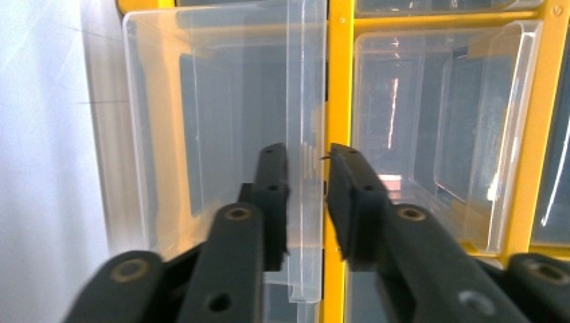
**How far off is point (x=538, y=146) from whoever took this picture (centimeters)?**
around 14.2 centimetres

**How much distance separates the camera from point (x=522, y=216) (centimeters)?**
around 15.0 centimetres

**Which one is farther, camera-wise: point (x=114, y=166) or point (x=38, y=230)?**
point (x=114, y=166)

